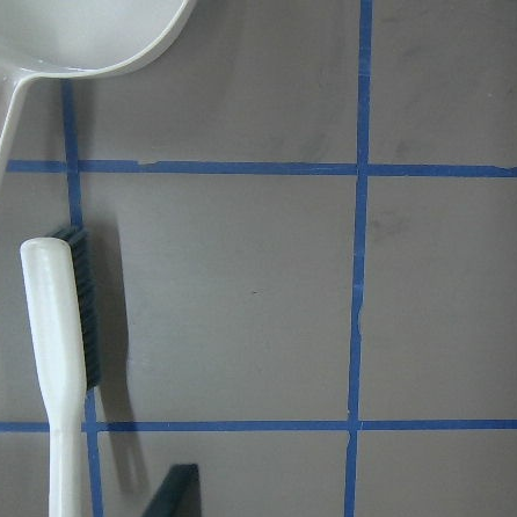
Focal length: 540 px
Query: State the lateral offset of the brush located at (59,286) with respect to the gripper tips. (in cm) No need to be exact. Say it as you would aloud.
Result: Twenty-two centimetres to the left
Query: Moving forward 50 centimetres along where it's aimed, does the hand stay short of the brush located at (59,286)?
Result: No
